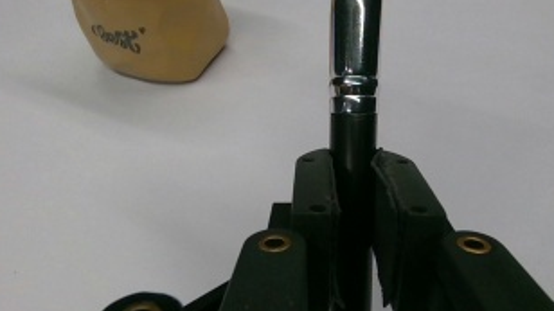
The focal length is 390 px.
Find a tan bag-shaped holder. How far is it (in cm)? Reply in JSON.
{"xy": [150, 13], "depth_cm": 19.9}
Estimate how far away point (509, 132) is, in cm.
20.3
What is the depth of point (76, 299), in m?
0.154
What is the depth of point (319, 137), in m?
0.205
